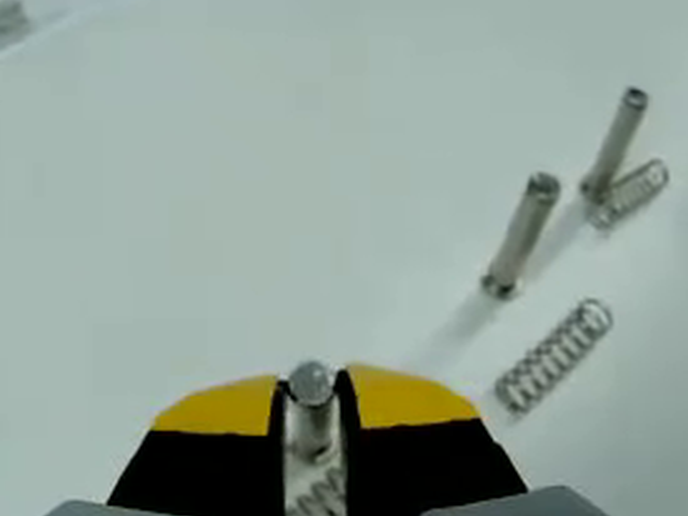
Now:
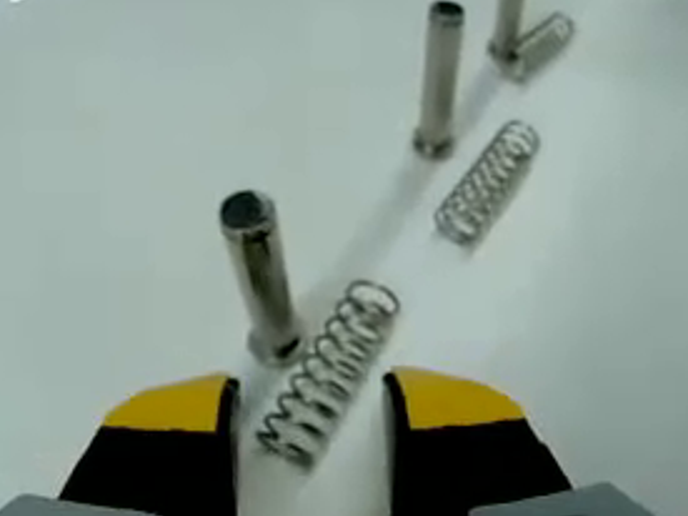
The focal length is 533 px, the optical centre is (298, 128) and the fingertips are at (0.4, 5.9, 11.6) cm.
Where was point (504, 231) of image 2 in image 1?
[555, 402]
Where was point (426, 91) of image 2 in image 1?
[508, 242]
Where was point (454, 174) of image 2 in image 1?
[519, 329]
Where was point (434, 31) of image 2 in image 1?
[528, 202]
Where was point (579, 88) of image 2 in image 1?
[658, 246]
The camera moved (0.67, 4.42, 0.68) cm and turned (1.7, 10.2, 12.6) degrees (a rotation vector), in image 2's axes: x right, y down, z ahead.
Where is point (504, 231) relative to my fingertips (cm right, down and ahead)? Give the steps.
Same point in image 1: (555, 402)
Lens distortion: too large to triangulate
Depth by eye ≈ 16.3 cm
Right of the camera ≈ 6.7 cm
Down from the camera ≈ 3.4 cm
Offset = (right, down, depth) - fingertips = (6.7, 3.4, 16.3) - (0.4, 5.9, 11.6) = (6.3, -2.5, 4.7) cm
Between the fingers? no
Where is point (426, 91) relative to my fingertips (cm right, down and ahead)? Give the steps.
Same point in image 1: (508, 242)
Lens distortion: noticeable, but triangulation still works here
Without the rotation = (508, 242) rotated by (-1.7, -10.2, -12.6) degrees = (426, 216)
Disparity in y = 216 - 91 = 125 px
Pixels from centre = 216 - 128 = 88 px
Depth = (focal length × move down - pixels from centre × move ahead) / disparity = (533 × 4.42 - 88 × 0.68) / 125 = (2355.86 - 59.84) / 125 = 2296.02 / 125 = 18.4 cm
Right of the camera = (x - centre x) × depth / focal length = (426 - 298) × 18.4 / 533 = 4.4 cm
Down from the camera = (y - centre y) × depth / focal length = (91 - 128) × 18.4 / 533 = -1.3 cm
Offset = (right, down, depth) - fingertips = (4.4, -1.3, 18.4) - (0.4, 5.9, 11.6) = (4.0, -7.2, 6.8) cm
Between the fingers? no
